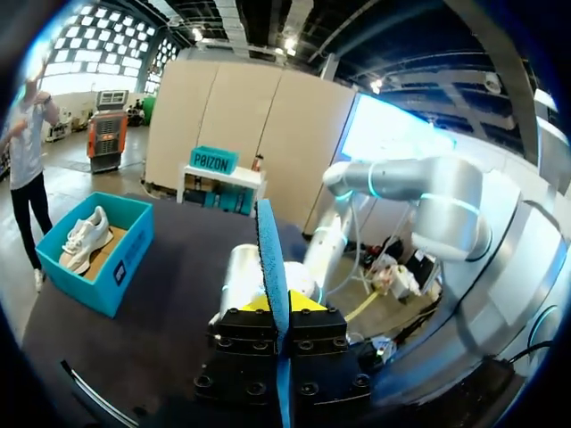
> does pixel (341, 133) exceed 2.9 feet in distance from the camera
yes
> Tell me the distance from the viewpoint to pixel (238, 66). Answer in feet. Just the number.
5.0
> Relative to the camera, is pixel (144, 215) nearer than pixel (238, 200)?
yes
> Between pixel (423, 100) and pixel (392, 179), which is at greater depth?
pixel (423, 100)
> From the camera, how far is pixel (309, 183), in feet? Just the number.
6.8
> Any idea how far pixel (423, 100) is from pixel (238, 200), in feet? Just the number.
17.1
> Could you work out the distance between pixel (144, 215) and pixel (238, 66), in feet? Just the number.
6.5
